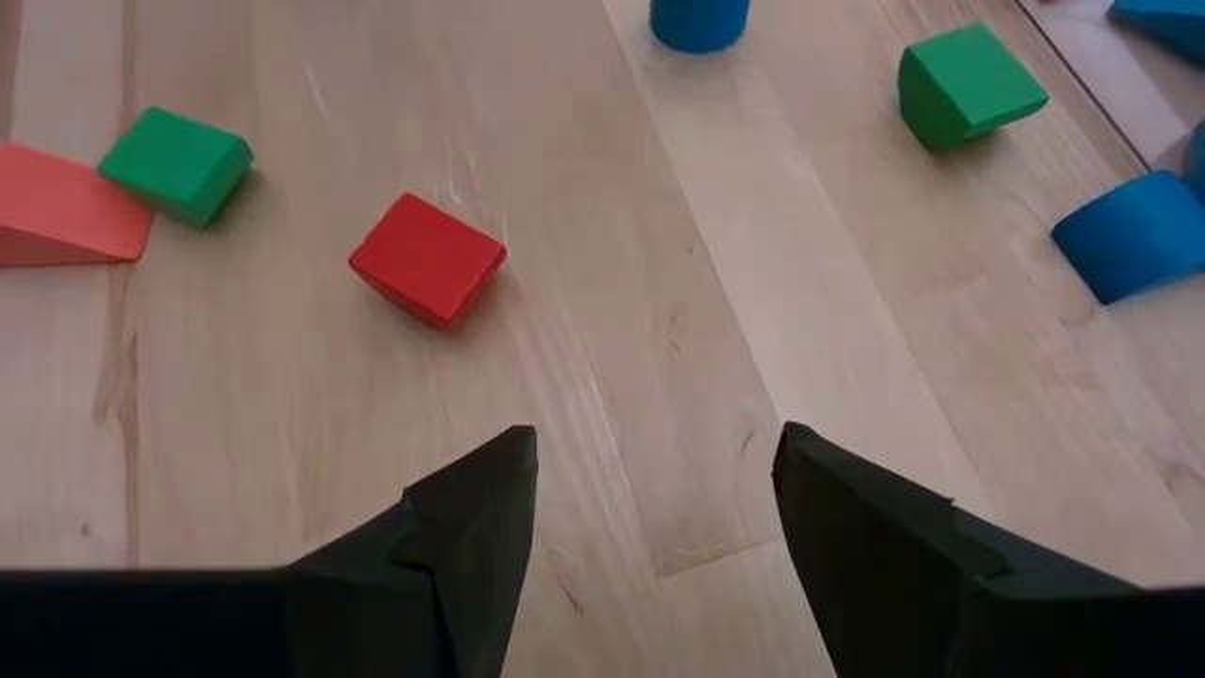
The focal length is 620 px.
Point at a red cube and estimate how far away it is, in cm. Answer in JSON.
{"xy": [424, 260], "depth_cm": 18.2}
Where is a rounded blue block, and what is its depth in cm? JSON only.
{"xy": [1132, 236], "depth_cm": 17.9}
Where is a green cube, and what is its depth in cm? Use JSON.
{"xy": [968, 87], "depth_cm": 19.7}
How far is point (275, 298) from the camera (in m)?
0.203
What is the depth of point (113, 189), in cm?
20.8
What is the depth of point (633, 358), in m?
0.188
